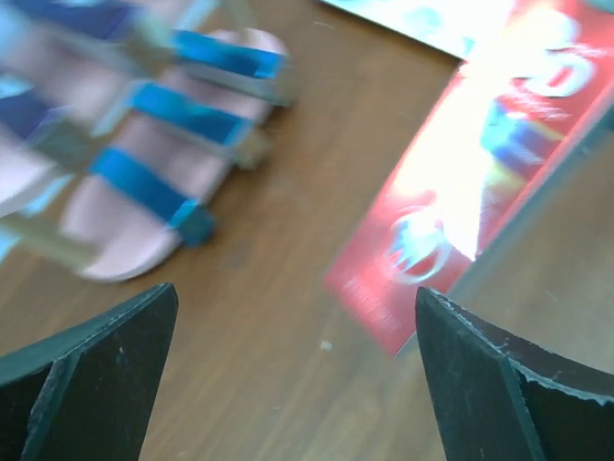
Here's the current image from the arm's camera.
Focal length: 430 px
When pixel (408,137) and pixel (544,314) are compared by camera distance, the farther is pixel (408,137).
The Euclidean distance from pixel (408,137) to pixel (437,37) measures 15 cm.
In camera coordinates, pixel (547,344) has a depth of 36 cm.
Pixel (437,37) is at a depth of 53 cm.
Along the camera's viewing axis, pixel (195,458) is 41 cm out.
